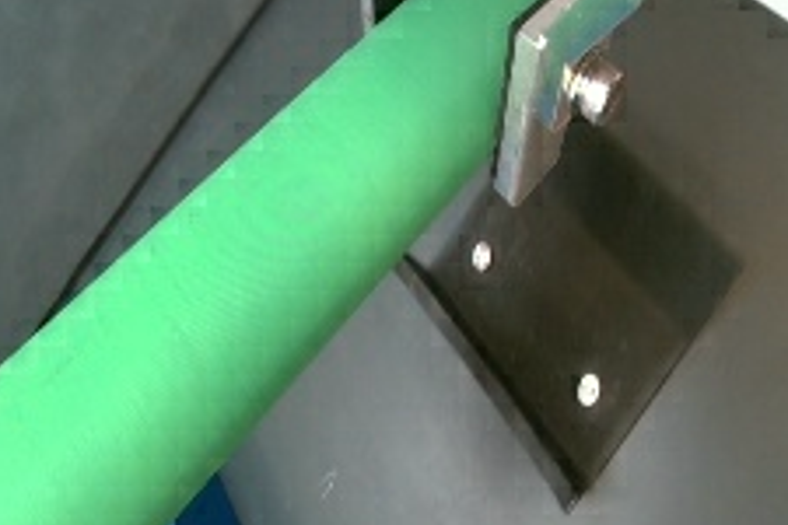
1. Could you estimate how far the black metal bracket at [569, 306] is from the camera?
Around 28.2 cm.
